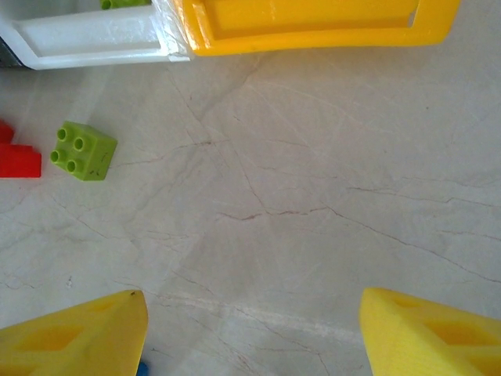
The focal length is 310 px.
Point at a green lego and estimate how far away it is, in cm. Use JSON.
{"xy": [84, 150], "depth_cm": 19.8}
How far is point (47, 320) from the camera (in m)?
0.071
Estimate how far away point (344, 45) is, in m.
0.143
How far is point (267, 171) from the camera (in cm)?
18.4
